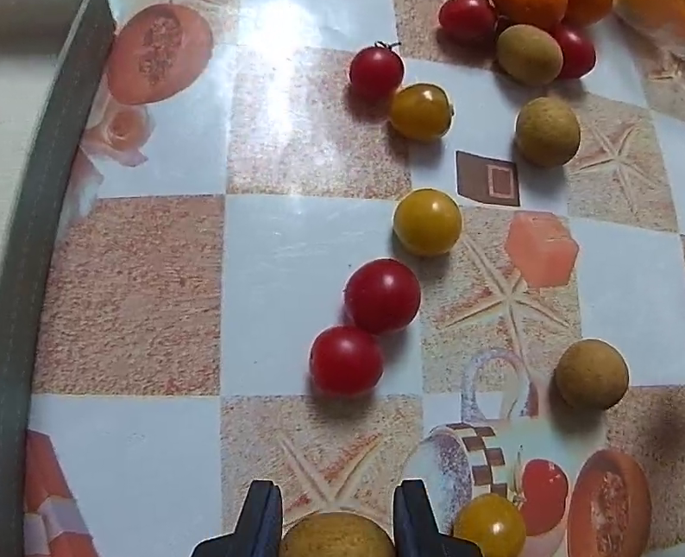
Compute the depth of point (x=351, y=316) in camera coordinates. about 6.1 inches
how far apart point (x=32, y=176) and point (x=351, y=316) about 4.0 inches
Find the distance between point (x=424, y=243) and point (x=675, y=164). about 5.8 inches
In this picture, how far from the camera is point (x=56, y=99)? about 5.5 inches
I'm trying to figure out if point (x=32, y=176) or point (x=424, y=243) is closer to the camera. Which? point (x=32, y=176)
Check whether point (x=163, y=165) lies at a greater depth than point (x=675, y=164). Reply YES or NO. NO
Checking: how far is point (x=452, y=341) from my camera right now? about 6.7 inches
